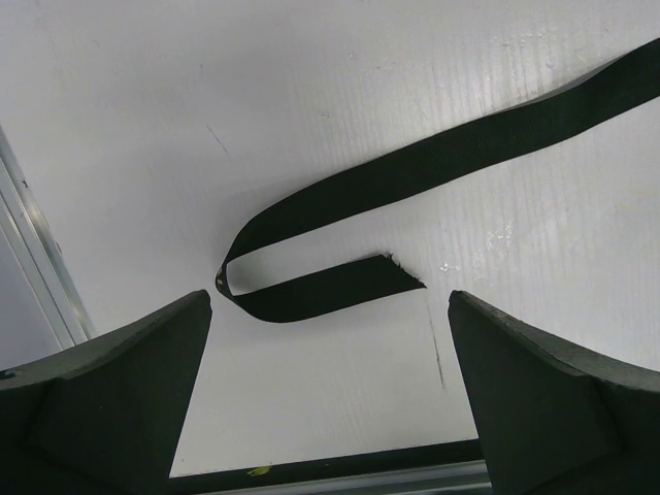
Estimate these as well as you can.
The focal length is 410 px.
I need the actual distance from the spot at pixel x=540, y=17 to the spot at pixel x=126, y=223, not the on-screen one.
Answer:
236 millimetres
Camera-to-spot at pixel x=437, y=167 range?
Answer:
205 millimetres
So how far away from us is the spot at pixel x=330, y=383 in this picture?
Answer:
255 millimetres
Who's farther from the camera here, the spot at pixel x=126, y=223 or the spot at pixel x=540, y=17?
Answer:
The spot at pixel x=126, y=223
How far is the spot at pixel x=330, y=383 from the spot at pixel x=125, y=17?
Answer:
228 millimetres
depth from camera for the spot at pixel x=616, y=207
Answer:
206 millimetres
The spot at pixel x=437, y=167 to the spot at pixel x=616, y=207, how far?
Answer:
95 millimetres
